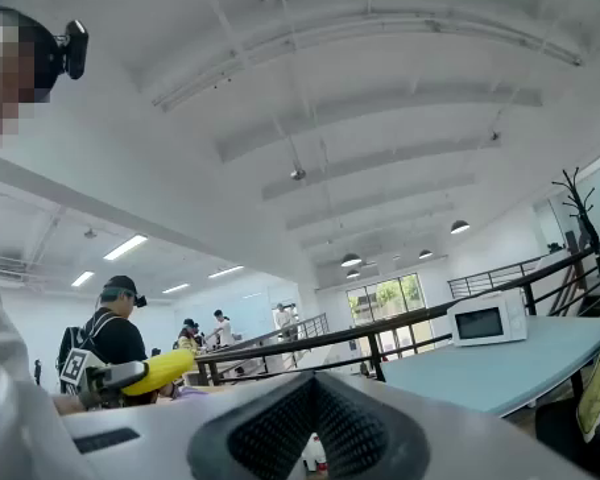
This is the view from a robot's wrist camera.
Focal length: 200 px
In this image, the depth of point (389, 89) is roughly 89.1 in.
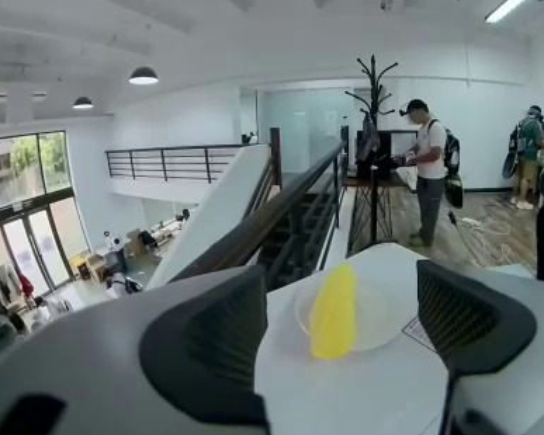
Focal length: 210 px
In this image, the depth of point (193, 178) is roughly 203.8 in.
